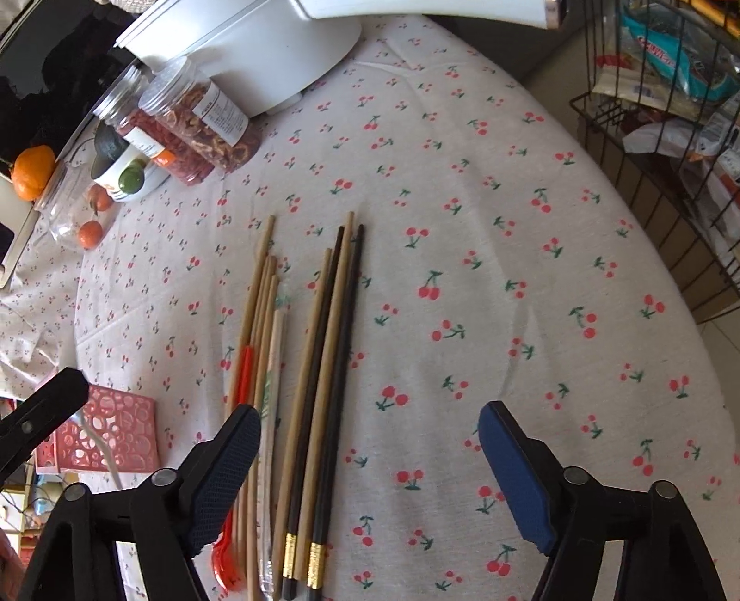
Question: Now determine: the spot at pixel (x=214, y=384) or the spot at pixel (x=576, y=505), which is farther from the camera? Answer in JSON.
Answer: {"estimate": "spot at pixel (x=214, y=384)"}

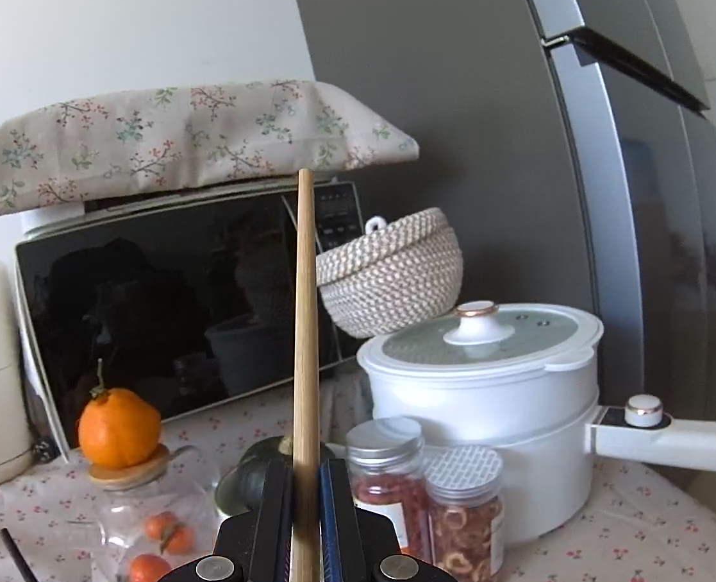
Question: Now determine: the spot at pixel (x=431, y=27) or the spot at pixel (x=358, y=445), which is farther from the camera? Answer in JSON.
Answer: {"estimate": "spot at pixel (x=431, y=27)"}

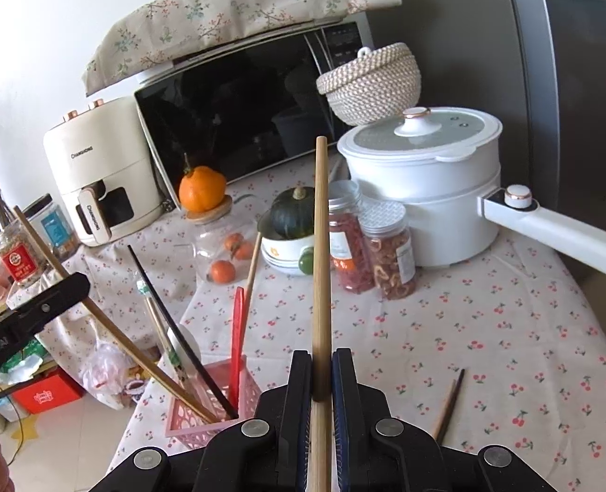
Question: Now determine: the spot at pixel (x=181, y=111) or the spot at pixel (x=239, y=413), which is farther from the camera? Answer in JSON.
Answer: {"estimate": "spot at pixel (x=181, y=111)"}

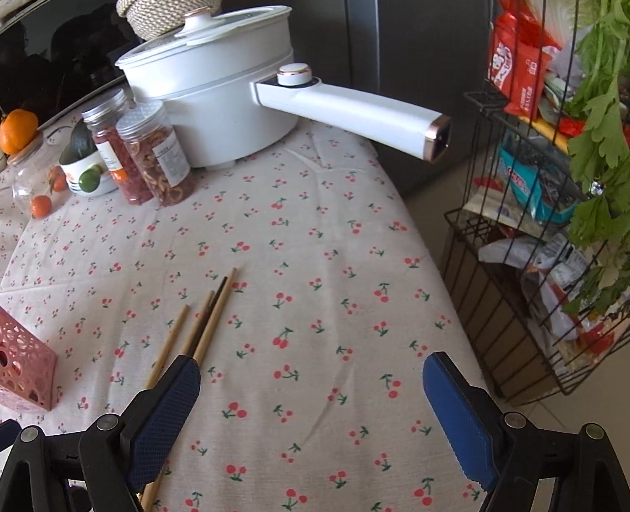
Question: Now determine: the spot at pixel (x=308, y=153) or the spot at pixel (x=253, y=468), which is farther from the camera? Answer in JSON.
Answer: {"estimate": "spot at pixel (x=308, y=153)"}

